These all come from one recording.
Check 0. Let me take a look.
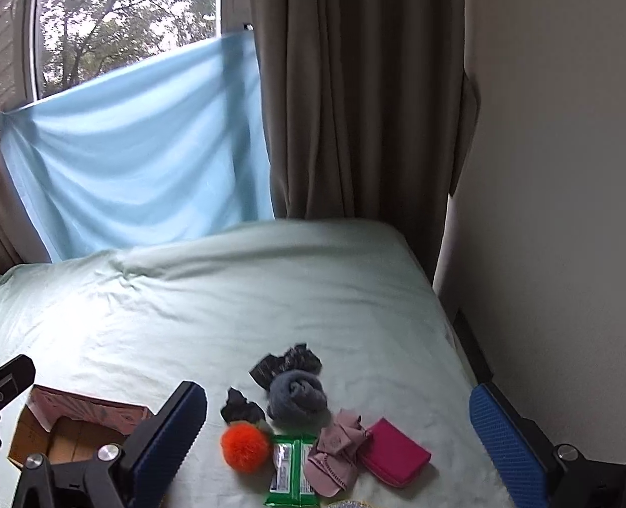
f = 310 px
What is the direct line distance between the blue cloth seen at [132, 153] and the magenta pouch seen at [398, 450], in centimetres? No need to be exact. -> 112 centimeters
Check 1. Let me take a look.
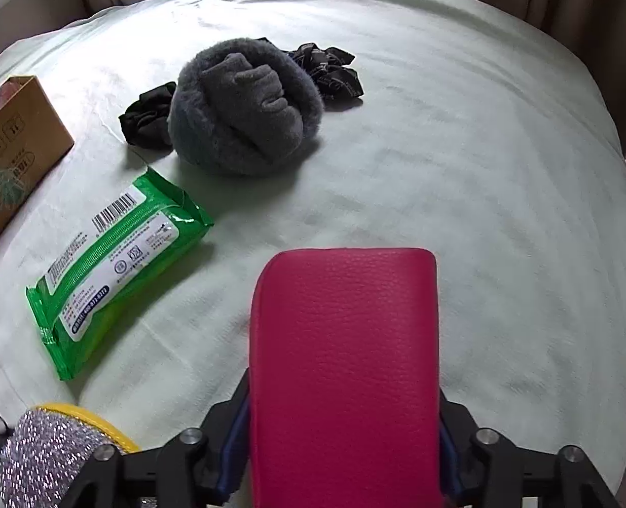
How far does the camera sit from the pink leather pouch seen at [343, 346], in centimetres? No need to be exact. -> 8 centimeters
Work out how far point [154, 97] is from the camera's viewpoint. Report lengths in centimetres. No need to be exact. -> 19 centimeters
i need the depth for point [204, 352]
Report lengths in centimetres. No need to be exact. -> 12 centimeters
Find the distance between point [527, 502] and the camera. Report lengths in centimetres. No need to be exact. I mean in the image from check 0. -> 5 centimeters
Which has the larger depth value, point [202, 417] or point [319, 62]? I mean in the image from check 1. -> Point [319, 62]
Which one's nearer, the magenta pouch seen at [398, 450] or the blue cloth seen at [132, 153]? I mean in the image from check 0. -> The magenta pouch
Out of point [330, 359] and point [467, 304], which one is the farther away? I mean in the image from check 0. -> Point [467, 304]
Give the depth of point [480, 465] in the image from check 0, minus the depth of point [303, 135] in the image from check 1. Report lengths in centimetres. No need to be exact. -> 14 centimeters
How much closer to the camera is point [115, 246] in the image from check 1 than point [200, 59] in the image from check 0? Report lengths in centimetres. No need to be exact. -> 66 centimeters
